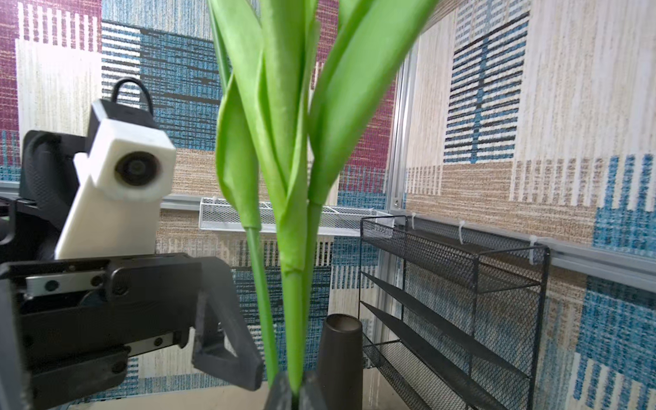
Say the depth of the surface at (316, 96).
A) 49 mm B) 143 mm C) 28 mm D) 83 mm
D) 83 mm
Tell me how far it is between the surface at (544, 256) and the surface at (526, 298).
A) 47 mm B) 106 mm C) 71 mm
B) 106 mm
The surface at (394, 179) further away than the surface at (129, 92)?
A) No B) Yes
B) Yes
